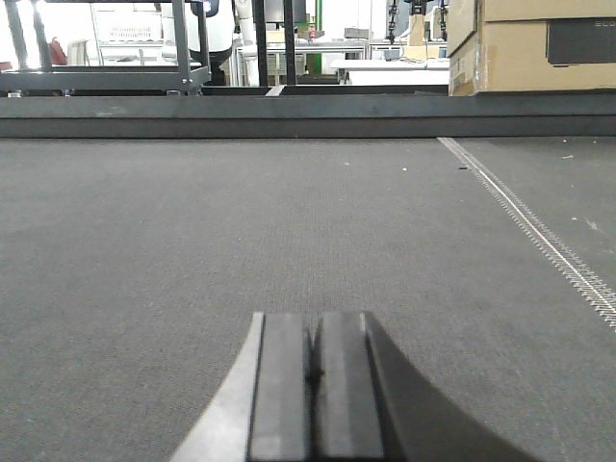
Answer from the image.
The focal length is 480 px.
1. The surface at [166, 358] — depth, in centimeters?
34.2
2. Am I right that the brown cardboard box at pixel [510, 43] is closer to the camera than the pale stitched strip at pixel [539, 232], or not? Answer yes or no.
No
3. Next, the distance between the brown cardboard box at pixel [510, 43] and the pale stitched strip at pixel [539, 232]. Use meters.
0.526
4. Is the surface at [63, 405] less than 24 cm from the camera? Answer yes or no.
No
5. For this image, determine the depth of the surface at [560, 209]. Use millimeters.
591
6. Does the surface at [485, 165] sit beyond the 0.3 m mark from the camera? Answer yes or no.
Yes
